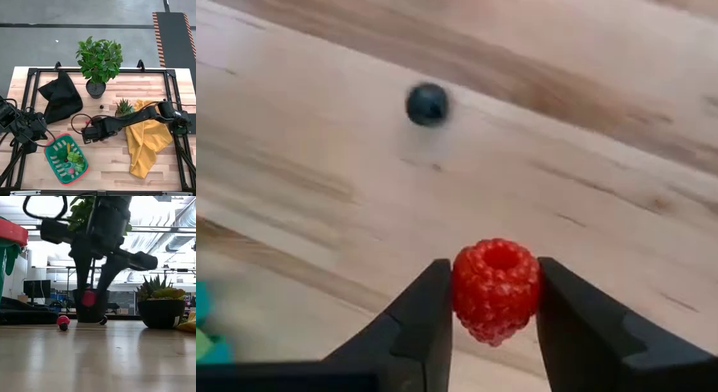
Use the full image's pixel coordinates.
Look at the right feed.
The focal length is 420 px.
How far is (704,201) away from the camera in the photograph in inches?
5.51

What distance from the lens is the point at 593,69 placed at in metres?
0.139

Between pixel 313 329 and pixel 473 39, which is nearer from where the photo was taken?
pixel 473 39

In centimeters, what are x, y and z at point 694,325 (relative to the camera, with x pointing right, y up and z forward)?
(8.6, -4.7, 14.8)

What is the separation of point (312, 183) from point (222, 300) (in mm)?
74

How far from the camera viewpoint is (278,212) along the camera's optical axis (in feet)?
0.565

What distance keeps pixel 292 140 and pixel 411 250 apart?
0.065 metres

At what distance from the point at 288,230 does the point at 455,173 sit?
2.97 inches

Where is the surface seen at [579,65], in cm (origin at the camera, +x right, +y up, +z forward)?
(4.1, 4.4, 14.0)

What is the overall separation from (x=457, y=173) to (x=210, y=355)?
12.7 cm

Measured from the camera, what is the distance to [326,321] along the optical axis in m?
0.177

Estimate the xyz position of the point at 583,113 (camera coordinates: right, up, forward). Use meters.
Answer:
(0.043, 0.028, 0.142)

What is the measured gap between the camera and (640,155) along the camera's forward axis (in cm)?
14.1

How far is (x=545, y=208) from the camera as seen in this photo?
15.1 cm

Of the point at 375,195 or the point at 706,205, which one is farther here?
the point at 375,195

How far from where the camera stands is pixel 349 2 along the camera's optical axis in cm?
15.1

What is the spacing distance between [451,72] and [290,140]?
0.070 metres

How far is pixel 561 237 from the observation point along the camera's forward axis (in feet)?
0.497

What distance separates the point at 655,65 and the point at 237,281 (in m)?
0.187

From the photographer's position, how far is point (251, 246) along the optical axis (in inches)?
7.00
